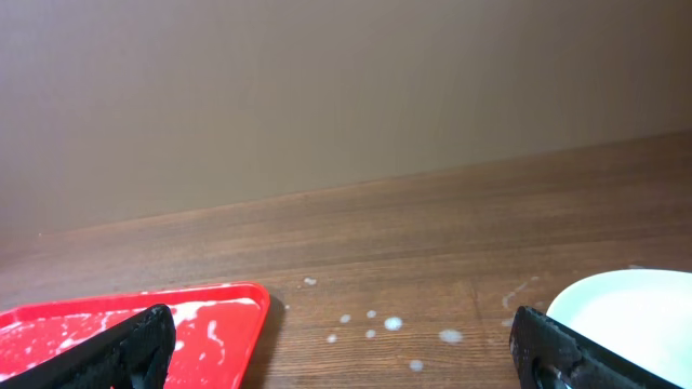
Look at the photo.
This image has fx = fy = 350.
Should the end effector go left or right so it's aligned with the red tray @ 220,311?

Left

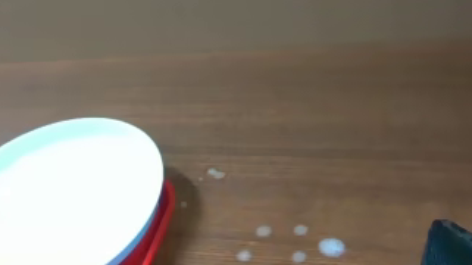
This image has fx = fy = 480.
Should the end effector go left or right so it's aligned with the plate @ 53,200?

Left

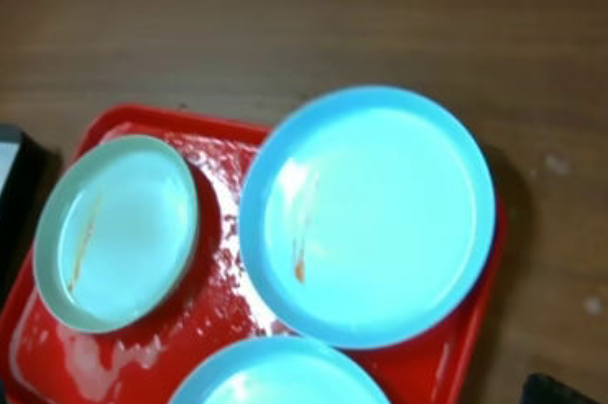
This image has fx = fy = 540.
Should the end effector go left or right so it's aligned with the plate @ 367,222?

Right

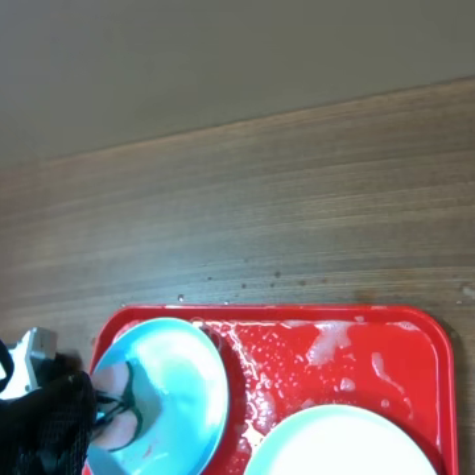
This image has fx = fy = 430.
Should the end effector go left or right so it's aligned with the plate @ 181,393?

Left

